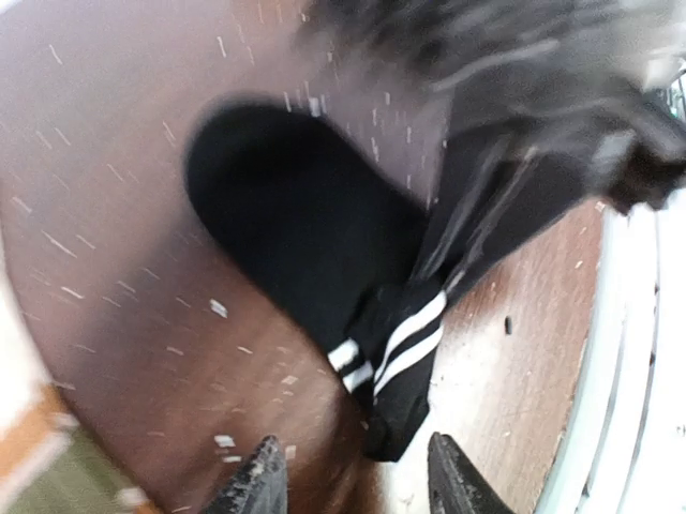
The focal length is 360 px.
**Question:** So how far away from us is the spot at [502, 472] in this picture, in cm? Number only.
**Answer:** 12

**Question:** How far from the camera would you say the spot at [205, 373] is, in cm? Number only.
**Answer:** 12

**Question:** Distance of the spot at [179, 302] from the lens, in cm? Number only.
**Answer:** 13

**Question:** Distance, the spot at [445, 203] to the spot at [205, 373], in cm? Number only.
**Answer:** 10

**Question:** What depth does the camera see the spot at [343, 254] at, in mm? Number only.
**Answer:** 152

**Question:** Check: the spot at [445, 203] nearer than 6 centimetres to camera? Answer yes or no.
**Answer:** No

